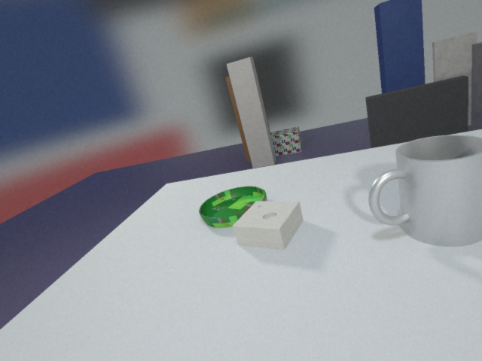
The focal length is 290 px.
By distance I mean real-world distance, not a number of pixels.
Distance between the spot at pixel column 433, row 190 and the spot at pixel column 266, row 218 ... 18.2 cm
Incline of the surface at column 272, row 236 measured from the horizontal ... 90 deg
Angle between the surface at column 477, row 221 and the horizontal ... 90 deg
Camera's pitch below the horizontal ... 19 deg
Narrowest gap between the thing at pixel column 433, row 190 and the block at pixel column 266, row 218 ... 9.4 cm
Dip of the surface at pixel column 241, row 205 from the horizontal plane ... 0 deg
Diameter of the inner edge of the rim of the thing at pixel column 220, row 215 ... 10.7 cm
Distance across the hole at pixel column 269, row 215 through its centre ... 1.8 cm
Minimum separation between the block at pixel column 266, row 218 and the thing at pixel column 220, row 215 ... 0.6 cm
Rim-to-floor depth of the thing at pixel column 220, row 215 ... 1.6 cm
